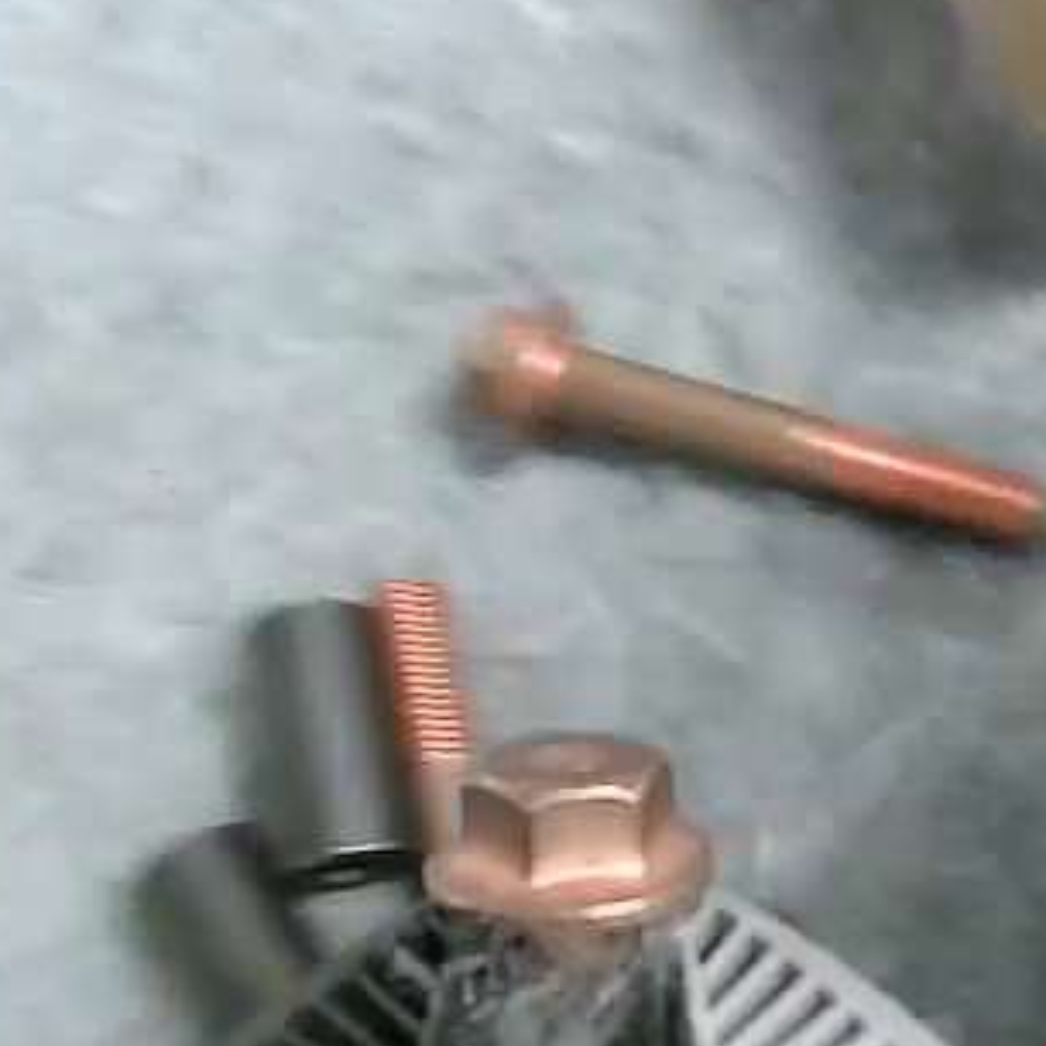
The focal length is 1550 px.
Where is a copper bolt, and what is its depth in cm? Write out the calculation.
Location: (540, 378)
Endpoints: (469, 345), (1011, 541)
Apparent span = √((1011 − 469)² + (541 − 345)²) = 576 px
Actual span ≈ 7.2 cm
Distance from the camera = focal length × actual span ÷ apparent span = 1550 × 7.2 ÷ 576 = 19.4 cm
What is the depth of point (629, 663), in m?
0.196
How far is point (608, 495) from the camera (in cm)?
20.3
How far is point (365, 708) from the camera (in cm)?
19.0
